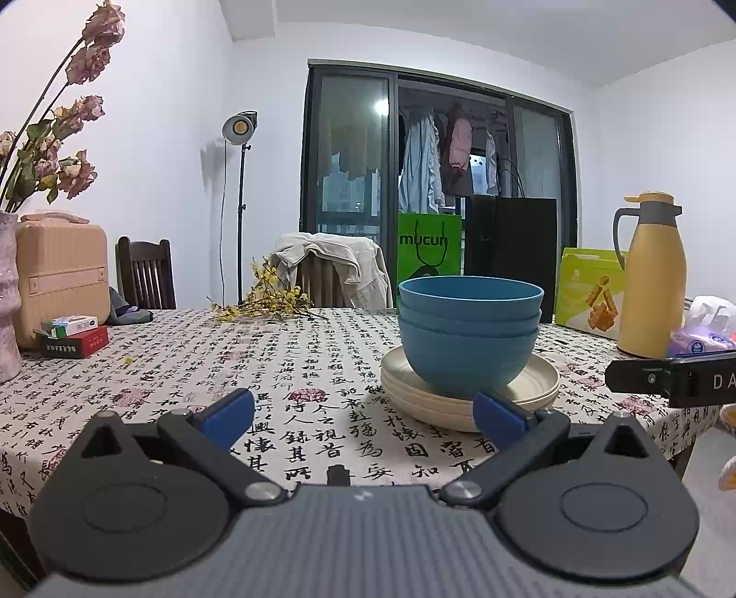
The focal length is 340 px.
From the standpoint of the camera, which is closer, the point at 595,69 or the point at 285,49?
the point at 285,49

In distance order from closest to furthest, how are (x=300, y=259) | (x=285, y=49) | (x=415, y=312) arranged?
(x=415, y=312), (x=300, y=259), (x=285, y=49)

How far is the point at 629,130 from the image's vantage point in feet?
7.146

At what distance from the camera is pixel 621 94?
7.049 feet

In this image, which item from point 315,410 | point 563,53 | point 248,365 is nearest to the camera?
point 315,410

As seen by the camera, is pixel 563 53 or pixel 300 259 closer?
pixel 300 259

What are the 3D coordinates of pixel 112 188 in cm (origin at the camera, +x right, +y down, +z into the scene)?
(-87.4, -40.8, 90.8)

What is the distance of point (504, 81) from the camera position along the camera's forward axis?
235.0cm

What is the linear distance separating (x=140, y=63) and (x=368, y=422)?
4.944ft

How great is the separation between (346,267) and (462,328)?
4.460 feet

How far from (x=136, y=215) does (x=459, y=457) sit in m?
1.384

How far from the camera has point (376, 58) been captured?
2.181 m

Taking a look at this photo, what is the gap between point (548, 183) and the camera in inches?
105.76

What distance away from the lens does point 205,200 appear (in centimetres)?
197.6

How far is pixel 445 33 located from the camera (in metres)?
2.186

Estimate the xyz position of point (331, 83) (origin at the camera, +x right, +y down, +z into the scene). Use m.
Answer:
(-0.254, -1.728, 2.255)

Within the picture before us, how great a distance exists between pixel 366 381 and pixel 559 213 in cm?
306.6

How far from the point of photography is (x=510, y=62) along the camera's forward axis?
2316 millimetres

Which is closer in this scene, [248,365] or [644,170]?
[248,365]

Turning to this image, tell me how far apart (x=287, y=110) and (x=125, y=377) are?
2.323m

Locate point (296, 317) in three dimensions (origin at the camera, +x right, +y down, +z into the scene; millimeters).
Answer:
(-179, 28, 886)

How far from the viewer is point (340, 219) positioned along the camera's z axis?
8.170 feet

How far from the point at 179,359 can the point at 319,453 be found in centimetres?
34.5
